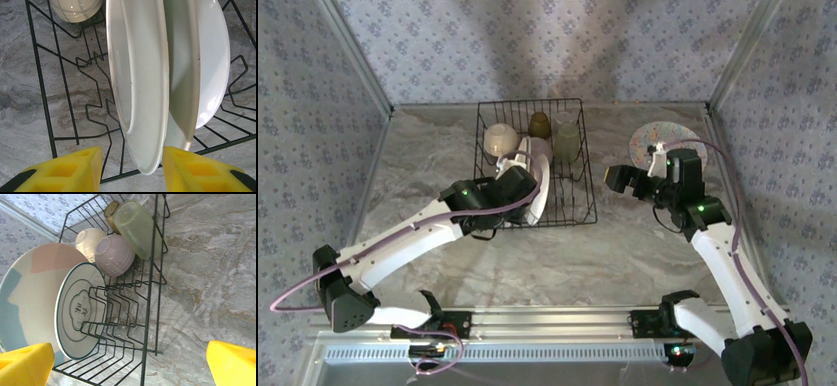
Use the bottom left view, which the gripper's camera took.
From this vantage point, how far off is the cream bowl at pixel (89, 239), in inches? Number only. -> 17.8
I want to know how far the lilac bowl at pixel (114, 254) is from the camera. In inches, please. Number only. -> 14.4
Is it the colour-block plate at pixel (24, 298) or the cup at pixel (109, 209) that's closer to the camera? -> colour-block plate
Find the difference in distance from the camera, the spot at pixel (98, 358) versus the spot at pixel (63, 287). In inches, please. Number only. -> 5.6
